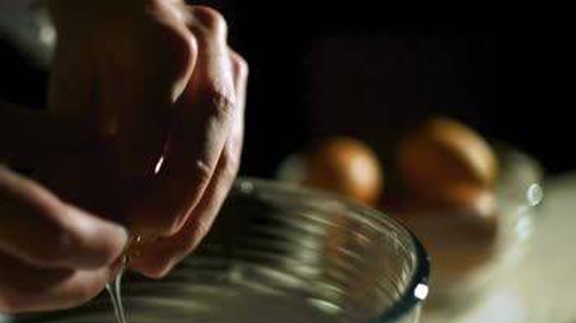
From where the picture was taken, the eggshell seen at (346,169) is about 93.4 centimetres away.
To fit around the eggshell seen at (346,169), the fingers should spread 4.5 centimetres.
